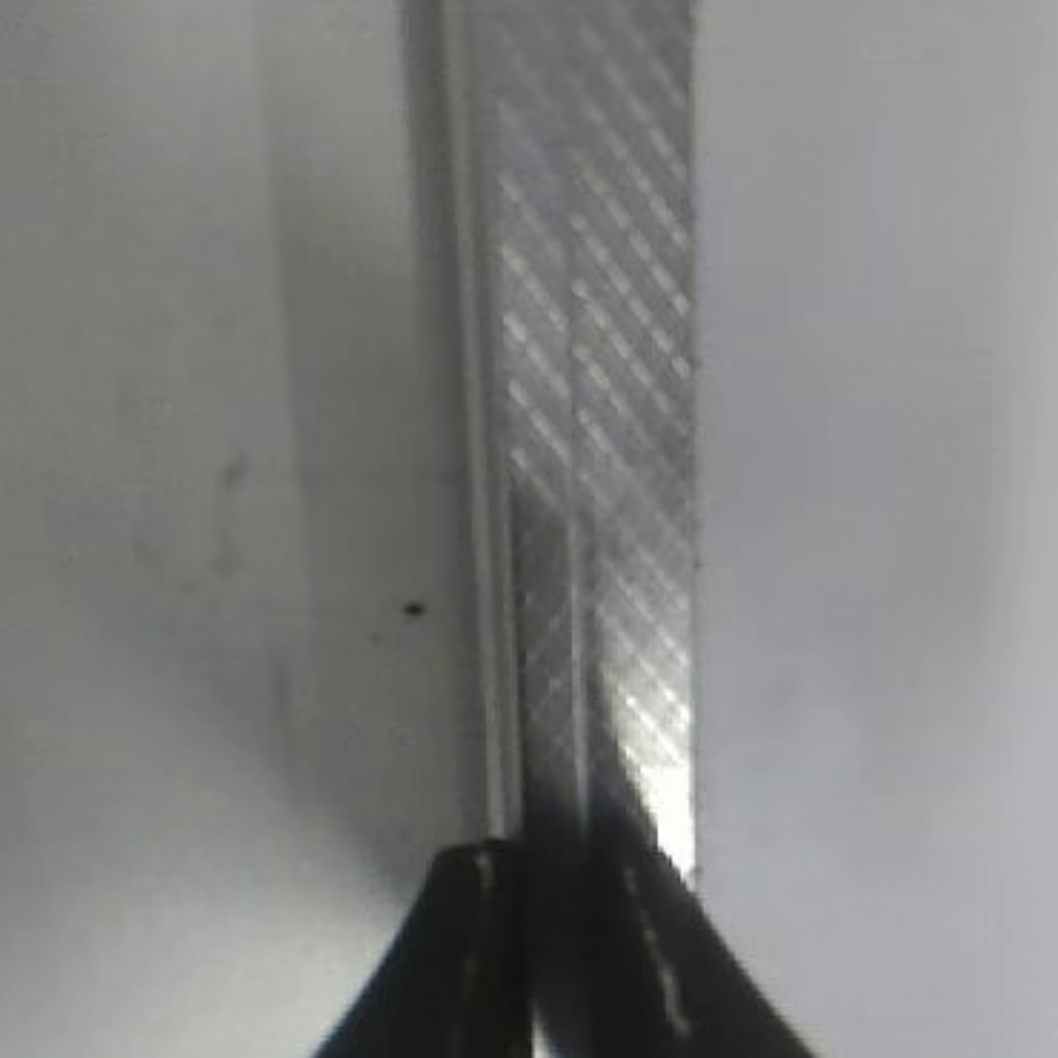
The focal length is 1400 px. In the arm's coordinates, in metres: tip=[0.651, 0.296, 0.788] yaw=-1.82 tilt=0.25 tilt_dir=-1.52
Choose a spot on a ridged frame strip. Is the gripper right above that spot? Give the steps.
Ridged frame strip: at (590, 376)
Spot straight below the gripper: (520, 966)
Gap right in the image ≈ 0.003 m
Gap up in the image ≈ 0.054 m
Image right, in the arm's axes = (cos(yaw), sin(yaw)) = (cos(-1.82), sin(-1.82)) = (-0.247, -0.969)
Image up, in the arm's axes = (-sin(yaw), cos(yaw)) = (0.969, -0.247)
Move = gap right × image right + gap up × image up = 0.003 × (-0.247, -0.969) + 0.054 × (0.969, -0.247) = (0.052, -0.016) m
Target = tip + move = (0.651, 0.296) + (0.052, -0.016) = (0.703, 0.280) m
Length of the move = √(0.052² + (-0.016)²) = 0.054 m
Lined up (within 0.02 m)? 0.054 ≥ 0.02, so no
